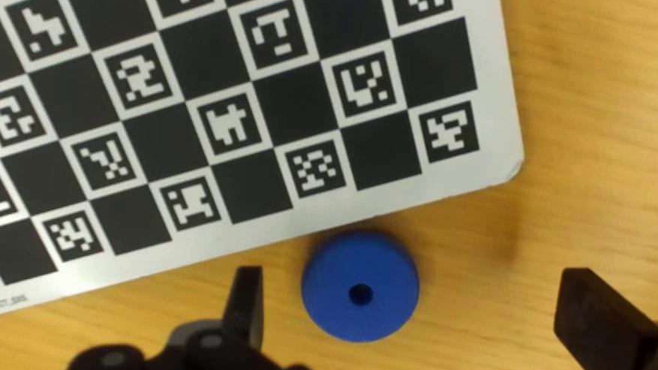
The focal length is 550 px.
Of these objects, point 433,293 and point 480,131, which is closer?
point 480,131

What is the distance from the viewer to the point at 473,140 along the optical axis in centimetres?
16.1

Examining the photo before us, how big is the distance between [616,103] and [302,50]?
9.3cm

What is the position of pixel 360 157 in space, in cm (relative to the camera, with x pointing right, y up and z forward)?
(0.9, 0.8, 16.2)

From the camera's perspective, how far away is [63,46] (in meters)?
0.151

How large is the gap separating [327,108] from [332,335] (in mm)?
74

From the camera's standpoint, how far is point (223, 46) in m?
0.151

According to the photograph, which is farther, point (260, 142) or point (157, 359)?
point (260, 142)

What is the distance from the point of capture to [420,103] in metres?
0.157

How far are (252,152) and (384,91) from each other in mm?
42

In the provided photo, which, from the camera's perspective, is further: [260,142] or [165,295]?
[165,295]

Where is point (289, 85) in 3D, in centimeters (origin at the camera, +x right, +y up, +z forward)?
(-1.1, 2.8, 15.5)

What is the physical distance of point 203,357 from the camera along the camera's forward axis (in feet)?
0.350

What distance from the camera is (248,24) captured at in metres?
0.149

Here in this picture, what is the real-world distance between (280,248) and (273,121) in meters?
0.044

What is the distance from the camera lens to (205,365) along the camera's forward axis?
105 millimetres

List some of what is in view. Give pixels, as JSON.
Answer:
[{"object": "blue ring", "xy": [361, 267]}]

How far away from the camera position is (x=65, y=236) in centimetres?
17.0
